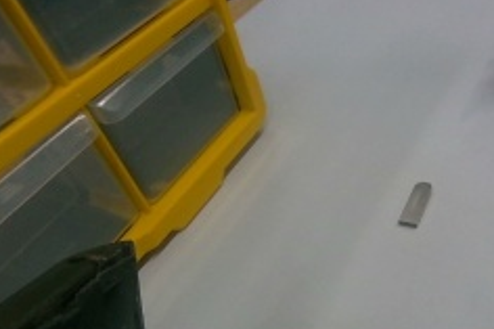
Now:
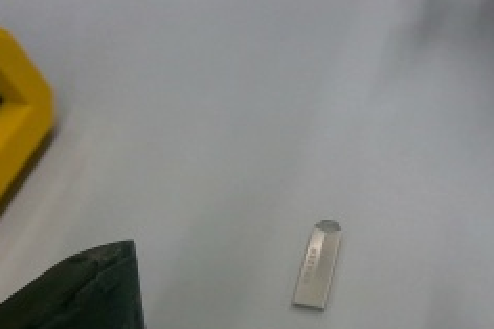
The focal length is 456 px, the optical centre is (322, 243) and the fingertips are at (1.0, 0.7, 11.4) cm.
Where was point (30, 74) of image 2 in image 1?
[259, 94]
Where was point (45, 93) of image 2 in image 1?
[263, 105]
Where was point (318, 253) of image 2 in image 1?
[416, 200]
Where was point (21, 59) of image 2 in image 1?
[257, 87]
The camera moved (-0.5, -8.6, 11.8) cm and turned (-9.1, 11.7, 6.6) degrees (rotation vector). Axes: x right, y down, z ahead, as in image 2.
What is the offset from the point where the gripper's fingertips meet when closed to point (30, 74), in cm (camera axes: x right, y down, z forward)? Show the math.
Match in image 1: (259, 94)
Lens distortion: small
Corrected for the turn = (259, 94) rotated by (9.1, -11.7, -6.6) degrees = (128, 12)
Shift in x = 128 − 30 = 98 px
Pixels from centre = 128 − 322 = -194 px
Depth = (focal length × move right − pixels from centre × move ahead) ÷ shift = (456 × (-0.5) − (-194) × 11.8) ÷ 98 = (-228 − (-2289.2)) ÷ 98 = 2061.2 ÷ 98 = 21.0 cm
Right of the camera ≈ -13.6 cm
Down from the camera ≈ -7.9 cm
Offset = (right, down, depth) − fingertips = (-13.6, -7.9, 21.0) − (1.0, 0.7, 11.4) = (-14.6, -8.6, 9.6) cm
Between the fingers? no
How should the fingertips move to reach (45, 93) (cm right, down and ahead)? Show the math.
Match in image 1: (263, 105)
Lens distortion: small
Corrected for the turn = (263, 105) rotated by (9.1, -11.7, -6.6) degrees = (135, 25)
Shift in x = 135 − 45 = 90 px
Pixels from centre = 135 − 322 = -187 px
Depth = (focal length × move right − pixels from centre × move ahead) ÷ shift = (456 × (-0.5) − (-187) × 11.8) ÷ 90 = (-228 − (-2206.6)) ÷ 90 = 1978.6 ÷ 90 = 22.0 cm
Right of the camera = (x − centre x) × depth ÷ focal length = (45 − 322) × 22.0 ÷ 456 = -13.4 cm
Down from the camera = (y − centre y) × depth ÷ focal length = (93 − 243) × 22.0 ÷ 456 = -7.2 cm
Offset = (right, down, depth) − fingertips = (-13.4, -7.2, 22.0) − (1.0, 0.7, 11.4) = (-14.4, -7.9, 10.6) cm
Between the fingers? no
